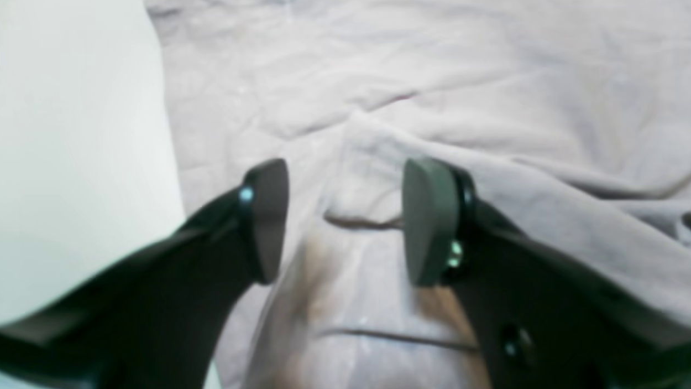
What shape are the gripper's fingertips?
Blocky with rounded corners

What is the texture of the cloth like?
The cloth looks soft and wrinkled, with several folds.

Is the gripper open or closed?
The gripper is open, with a gap between its two fingers.

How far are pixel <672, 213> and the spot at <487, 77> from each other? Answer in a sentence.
The straight-line distance between pixel <672, 213> and the spot at <487, 77> is 11.0cm.

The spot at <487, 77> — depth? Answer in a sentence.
From the viewpoint of this photo, the spot at <487, 77> is 17.1cm away.

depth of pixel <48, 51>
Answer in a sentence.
In camera coordinates, pixel <48, 51> has a depth of 21.4cm.

